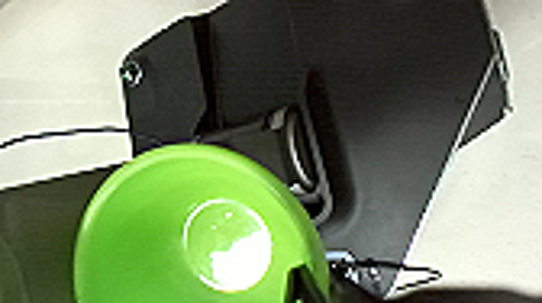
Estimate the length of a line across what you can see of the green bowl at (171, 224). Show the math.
Real size ≈ 12.1 cm
Edge pixels: (82, 224), (311, 224)
Size in pixels = 311 − 82 = 229 px
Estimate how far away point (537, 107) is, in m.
0.54
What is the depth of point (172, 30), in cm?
56.7
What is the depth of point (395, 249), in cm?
37.4
